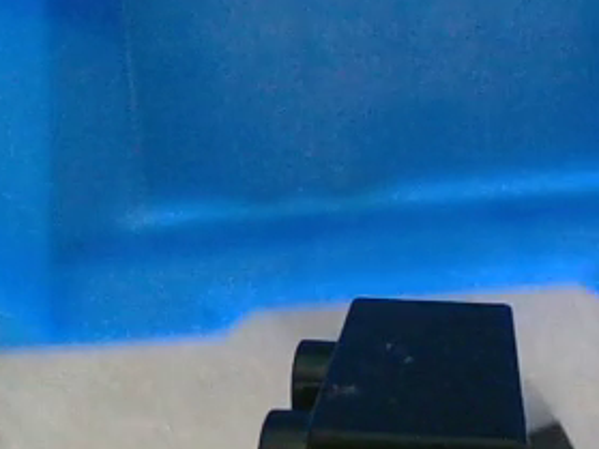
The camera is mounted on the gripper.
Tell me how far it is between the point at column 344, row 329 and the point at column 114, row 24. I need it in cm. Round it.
13 cm
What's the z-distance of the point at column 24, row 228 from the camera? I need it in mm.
147 mm
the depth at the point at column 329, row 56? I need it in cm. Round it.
20 cm
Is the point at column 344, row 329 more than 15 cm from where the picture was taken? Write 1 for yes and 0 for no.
0
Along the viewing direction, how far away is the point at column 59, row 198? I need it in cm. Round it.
16 cm
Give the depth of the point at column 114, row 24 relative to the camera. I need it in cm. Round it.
20 cm
